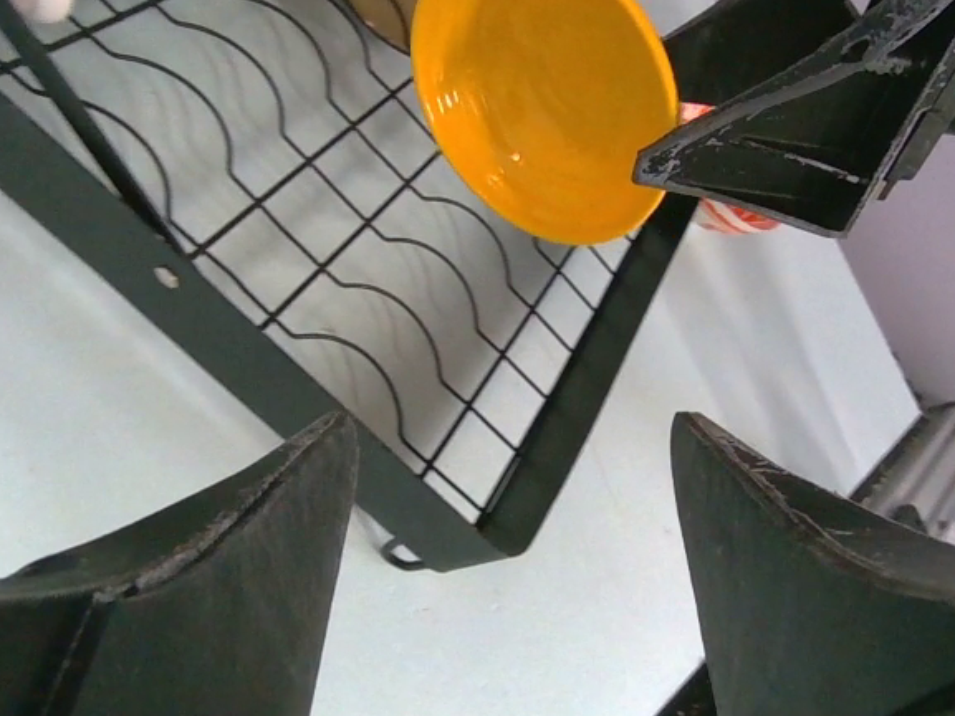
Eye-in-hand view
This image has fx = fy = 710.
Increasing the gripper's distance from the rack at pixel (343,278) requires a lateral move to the right.
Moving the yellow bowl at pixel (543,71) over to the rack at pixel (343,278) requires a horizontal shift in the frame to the left.
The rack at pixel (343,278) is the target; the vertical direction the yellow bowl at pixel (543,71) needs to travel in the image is down.
